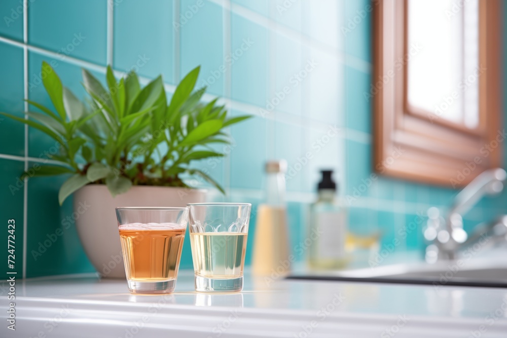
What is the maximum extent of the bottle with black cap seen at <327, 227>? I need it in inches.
~6.2in

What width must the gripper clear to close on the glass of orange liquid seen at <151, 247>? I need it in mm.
~61mm

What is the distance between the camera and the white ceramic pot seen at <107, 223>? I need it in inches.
~40.5in

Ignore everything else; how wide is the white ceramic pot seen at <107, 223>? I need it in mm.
~155mm

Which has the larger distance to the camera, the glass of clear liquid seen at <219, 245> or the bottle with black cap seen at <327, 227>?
the bottle with black cap

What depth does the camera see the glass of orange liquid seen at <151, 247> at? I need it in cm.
~91.1cm

